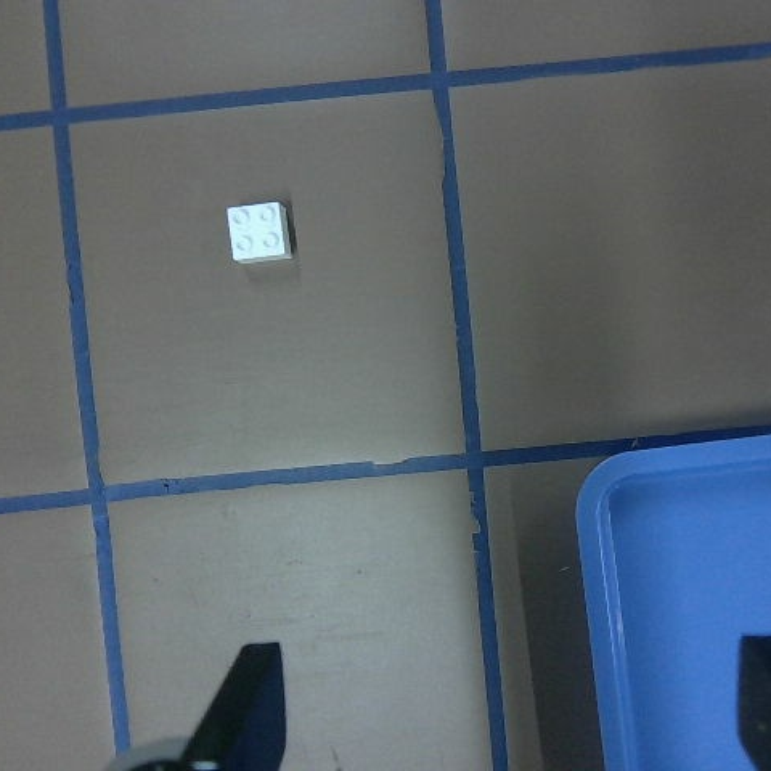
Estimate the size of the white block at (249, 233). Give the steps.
True span ≈ 3.6 cm
Opposite edges: (229, 236), (288, 229)
Apparent span = √((288 − 229)² + (236 − 229)²) = 59 px
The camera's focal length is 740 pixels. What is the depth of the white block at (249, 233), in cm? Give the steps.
Depth = focal length × true span ÷ apparent span = 740 × 3.6 ÷ 59 = 45.2 cm
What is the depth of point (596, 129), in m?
0.47
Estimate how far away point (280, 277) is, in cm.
46.9
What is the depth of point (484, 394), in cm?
46.9
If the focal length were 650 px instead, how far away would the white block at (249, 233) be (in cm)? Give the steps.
Depth = focal length × true span ÷ apparent span = 650 × 3.6 ÷ 59 = 39.7 cm
